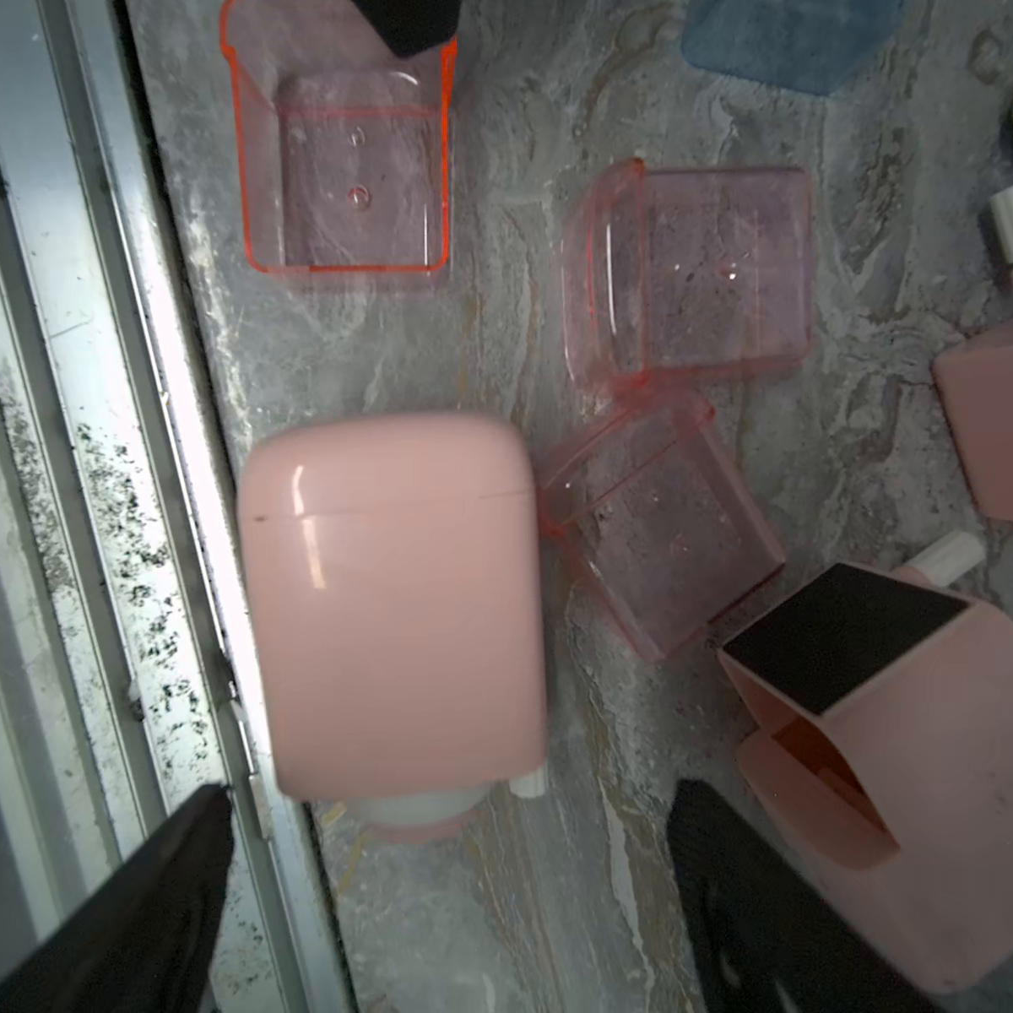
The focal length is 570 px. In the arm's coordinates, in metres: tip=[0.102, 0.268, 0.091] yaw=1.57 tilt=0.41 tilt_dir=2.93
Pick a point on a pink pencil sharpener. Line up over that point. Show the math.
Pink pencil sharpener: at (389, 533)
Going straight down, the gripper lands at: (453, 765)
Gap right in the image ~ -0.013 m
Gap up in the image ~ 0.044 m
Image right, in the arm's axes = (cos(yaw), sin(yaw)) = (cos(1.57), sin(1.57)) = (0.001, 1.000)
Image up, in the arm's axes = (-sin(yaw), cos(yaw)) = (-1.000, 0.001)
Move = gap right * image right + gap up * image up = -0.013 * (0.001, 1.000) + 0.044 * (-1.000, 0.001) = (-0.044, -0.013) m
Target = tip + move = (0.102, 0.268) + (-0.044, -0.013) = (0.058, 0.255) m
Distance to move = sqrt((-0.044)**2 + (-0.013)**2) = 0.046 m
Lined up before moving (within 0.02 m)? 0.046 >= 0.02, so no
